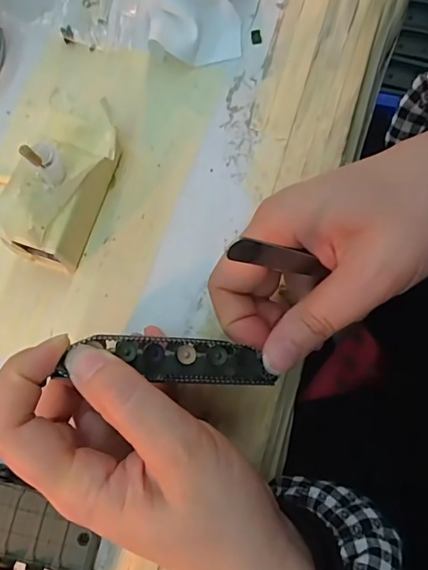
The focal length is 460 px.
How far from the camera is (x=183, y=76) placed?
28.1cm

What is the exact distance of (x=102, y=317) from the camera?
0.248 m

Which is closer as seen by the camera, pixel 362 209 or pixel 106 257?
pixel 362 209

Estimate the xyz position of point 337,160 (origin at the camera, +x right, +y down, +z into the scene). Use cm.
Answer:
(7.0, -6.9, 26.8)

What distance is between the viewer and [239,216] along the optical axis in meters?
0.260

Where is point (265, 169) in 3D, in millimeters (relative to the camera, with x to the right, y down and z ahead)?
(29, -64, 267)

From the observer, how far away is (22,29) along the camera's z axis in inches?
11.08

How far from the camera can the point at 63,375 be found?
0.177 meters

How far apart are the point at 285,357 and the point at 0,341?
15.4cm

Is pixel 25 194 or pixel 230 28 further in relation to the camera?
pixel 230 28

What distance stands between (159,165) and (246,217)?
58 mm

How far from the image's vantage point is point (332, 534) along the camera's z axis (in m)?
0.197

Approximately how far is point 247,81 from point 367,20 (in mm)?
82

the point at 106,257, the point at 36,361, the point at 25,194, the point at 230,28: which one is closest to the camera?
the point at 36,361

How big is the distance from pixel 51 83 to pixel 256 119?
4.75 inches

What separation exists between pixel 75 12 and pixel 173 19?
2.33 inches

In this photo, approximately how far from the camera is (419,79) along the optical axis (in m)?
0.230

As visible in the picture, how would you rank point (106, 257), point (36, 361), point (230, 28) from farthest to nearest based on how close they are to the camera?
point (230, 28), point (106, 257), point (36, 361)

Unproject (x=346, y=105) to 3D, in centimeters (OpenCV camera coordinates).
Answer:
(7.5, -10.1, 27.4)

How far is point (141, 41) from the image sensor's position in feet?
0.929

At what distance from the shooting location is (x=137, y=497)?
0.159m

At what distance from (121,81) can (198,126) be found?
0.053 m
